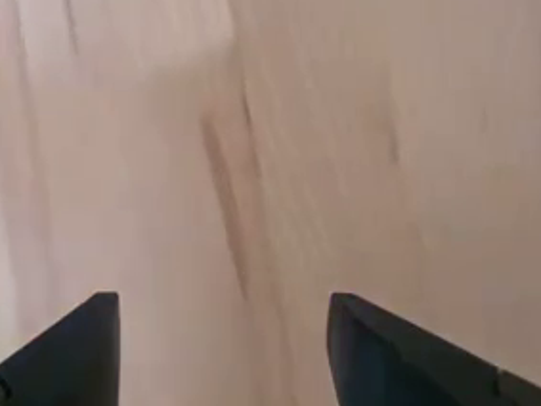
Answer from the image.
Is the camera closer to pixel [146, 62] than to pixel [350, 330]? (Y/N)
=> N
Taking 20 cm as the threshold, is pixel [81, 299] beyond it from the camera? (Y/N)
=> Y
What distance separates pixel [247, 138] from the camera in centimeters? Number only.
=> 21.8
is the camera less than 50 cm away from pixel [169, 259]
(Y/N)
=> Y
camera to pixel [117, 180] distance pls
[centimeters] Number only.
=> 23.7
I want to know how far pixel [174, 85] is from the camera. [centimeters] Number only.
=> 22.8
